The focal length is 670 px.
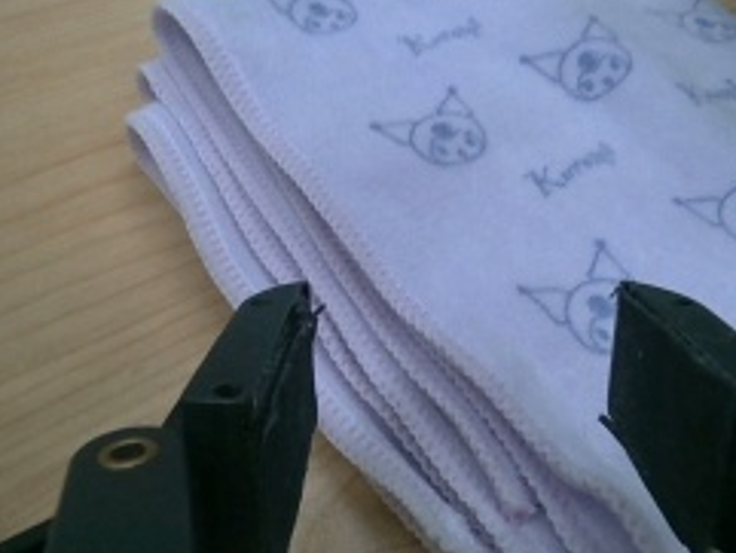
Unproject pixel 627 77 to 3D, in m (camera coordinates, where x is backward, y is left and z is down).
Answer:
(-0.183, -0.072, -0.055)

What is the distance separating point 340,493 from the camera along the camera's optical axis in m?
0.14

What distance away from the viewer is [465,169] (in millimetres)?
163

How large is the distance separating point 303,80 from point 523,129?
2.33 inches

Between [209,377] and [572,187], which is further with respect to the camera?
[572,187]

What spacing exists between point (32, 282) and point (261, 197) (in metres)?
0.06

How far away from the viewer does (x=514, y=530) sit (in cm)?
11.9

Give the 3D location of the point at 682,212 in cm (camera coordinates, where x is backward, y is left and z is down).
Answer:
(-16.0, -7.7, -1.6)

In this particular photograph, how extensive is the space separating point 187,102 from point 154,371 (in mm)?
71

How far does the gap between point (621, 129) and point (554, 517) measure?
0.11m

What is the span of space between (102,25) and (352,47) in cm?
9.8

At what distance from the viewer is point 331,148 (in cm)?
16.3

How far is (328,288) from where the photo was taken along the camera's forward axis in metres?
0.15

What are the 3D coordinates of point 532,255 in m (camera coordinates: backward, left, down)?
(-0.150, -0.038, -0.005)

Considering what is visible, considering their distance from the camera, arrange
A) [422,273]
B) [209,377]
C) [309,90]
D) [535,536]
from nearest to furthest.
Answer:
[209,377] → [535,536] → [422,273] → [309,90]

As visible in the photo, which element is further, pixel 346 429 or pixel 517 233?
pixel 517 233

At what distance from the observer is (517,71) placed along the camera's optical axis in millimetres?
185

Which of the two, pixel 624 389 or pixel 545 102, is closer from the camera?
pixel 624 389

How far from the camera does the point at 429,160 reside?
0.16 meters

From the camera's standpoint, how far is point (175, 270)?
17.4cm

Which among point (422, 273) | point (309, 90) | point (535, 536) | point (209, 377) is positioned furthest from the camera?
point (309, 90)

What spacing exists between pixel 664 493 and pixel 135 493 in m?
0.06

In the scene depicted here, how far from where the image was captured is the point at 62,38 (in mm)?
225
